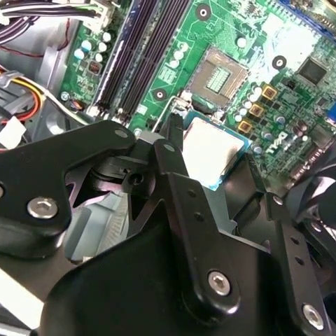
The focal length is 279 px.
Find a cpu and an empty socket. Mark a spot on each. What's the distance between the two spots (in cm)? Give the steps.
Cpu: at (210, 150), depth ≈ 14.8 cm
Empty socket: at (215, 74), depth ≈ 23.5 cm
Offset in the image plane ≈ 7.1 cm
Depth offset = 23.5 − 14.8 = 8.7 cm
Straight-line distance = √(offset in the image plane² + depth offset²) = √(7.1² + 8.7²) = 11.2 cm
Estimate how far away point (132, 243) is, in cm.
7.1
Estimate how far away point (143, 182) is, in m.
0.109
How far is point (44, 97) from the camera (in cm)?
23.2
